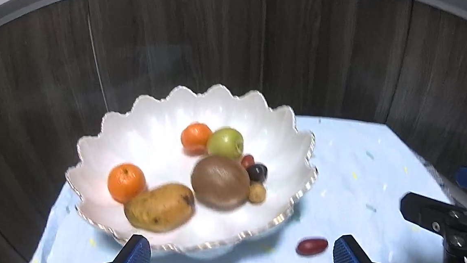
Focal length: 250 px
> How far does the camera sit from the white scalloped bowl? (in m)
The camera's distance to the white scalloped bowl comes out to 0.35 meters.
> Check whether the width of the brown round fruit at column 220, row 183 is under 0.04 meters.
no
